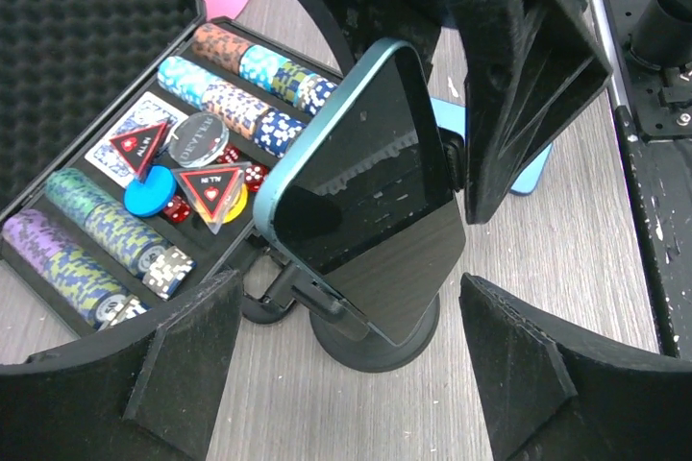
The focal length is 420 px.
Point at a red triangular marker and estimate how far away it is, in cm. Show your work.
Location: (137, 143)
Opposite edges: (125, 161), (166, 133)
Size in pixels = sqrt((166 - 125)**2 + (161 - 133)**2) = 50 px
Physical size ~ 4.5 cm
Distance from the camera = focal length * physical size / size in pixels = 420 * 4.5 / 50 = 37.8 cm
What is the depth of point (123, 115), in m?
0.42
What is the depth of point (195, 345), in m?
0.11
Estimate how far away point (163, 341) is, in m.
0.09
